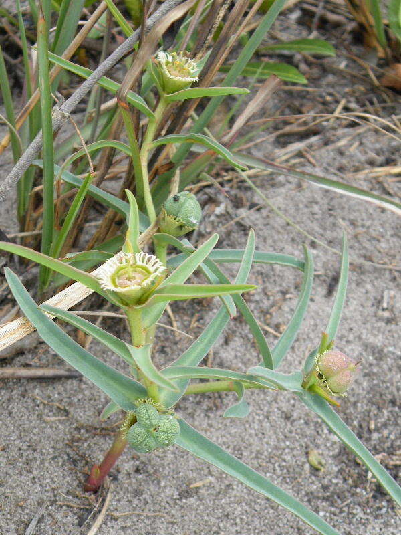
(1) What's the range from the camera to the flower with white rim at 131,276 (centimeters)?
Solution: 18.0 cm.
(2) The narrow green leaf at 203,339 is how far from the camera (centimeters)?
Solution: 20.6 cm.
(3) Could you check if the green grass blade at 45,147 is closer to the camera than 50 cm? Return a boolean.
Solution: True
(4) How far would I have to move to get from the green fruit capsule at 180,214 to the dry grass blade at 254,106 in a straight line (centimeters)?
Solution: 5.8 cm.
